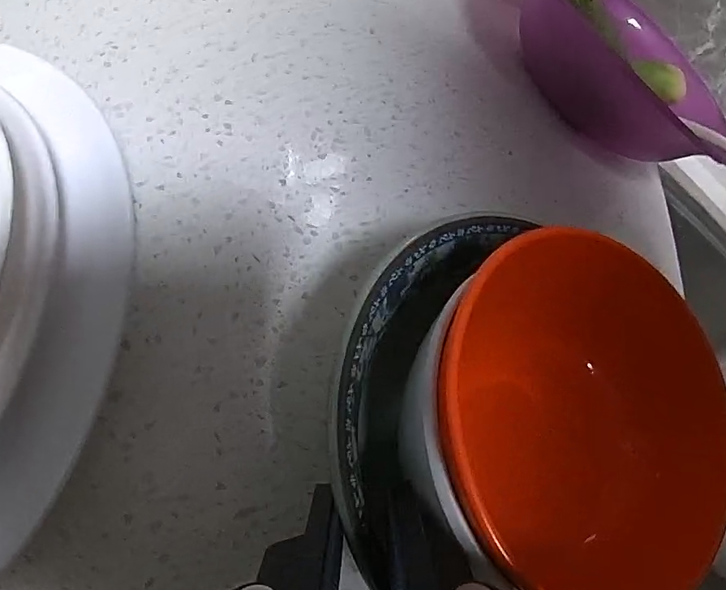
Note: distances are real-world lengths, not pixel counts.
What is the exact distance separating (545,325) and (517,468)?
5.2 cm

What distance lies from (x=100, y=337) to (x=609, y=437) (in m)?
0.194

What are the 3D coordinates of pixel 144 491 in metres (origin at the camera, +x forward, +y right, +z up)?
(0.149, -0.075, -0.065)

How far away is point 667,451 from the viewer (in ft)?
0.520

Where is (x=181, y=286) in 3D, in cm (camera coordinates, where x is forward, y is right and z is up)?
(18.5, -7.0, 0.5)

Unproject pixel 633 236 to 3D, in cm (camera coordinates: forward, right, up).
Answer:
(35.6, 21.4, 5.4)

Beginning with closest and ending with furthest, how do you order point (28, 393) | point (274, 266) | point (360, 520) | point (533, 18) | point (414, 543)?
1. point (414, 543)
2. point (360, 520)
3. point (28, 393)
4. point (274, 266)
5. point (533, 18)

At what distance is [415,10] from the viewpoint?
13.50 inches

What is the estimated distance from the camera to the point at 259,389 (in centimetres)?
18.2

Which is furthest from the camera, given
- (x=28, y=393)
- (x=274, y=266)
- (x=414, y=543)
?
(x=274, y=266)

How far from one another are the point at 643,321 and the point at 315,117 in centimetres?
18.4

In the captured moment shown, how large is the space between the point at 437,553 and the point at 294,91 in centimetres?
23.5

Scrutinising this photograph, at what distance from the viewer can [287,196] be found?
0.223 m

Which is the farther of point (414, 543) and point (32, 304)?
point (32, 304)

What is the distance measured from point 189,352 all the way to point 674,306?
0.184m

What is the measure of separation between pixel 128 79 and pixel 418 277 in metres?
0.176

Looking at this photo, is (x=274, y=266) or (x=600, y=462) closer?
(x=600, y=462)

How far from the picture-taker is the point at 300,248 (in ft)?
0.705

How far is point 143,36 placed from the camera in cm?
22.6

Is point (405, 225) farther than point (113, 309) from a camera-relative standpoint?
Yes

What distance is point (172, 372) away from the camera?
17.0cm

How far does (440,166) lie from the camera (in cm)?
27.5

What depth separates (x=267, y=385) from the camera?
18.4cm
